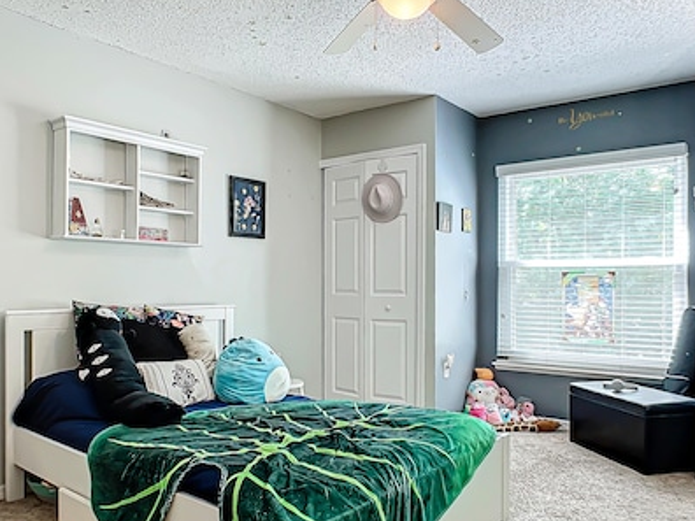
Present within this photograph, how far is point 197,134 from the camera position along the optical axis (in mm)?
4257

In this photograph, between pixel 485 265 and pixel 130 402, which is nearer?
pixel 130 402

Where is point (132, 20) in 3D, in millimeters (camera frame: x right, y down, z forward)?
(-1217, -1349, 3365)

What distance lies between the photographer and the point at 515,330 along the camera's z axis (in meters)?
5.20

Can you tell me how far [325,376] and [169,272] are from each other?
72.3 inches

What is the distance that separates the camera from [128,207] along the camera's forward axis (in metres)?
3.71

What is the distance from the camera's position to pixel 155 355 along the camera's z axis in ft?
10.8

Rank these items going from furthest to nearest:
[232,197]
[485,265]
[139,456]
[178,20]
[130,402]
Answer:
[485,265], [232,197], [178,20], [130,402], [139,456]

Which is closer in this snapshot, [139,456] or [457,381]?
[139,456]

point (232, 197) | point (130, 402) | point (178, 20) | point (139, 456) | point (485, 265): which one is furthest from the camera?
point (485, 265)

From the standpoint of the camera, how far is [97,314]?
3150 mm

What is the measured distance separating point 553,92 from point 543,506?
3.16 m

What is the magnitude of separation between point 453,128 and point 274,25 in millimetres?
2068

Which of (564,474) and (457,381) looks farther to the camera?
(457,381)

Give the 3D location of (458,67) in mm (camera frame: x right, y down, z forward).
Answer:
(752, -1308, 4156)

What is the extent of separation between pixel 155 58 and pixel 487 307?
3.39 m

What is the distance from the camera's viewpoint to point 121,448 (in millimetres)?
2235

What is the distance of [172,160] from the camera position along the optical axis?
4092mm

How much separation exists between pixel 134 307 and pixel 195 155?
115 cm

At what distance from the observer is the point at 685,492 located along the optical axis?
132 inches

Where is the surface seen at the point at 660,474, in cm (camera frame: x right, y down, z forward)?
(192, 132, 363)

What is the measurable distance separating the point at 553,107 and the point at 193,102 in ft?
9.73

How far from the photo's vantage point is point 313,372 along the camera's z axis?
514 cm
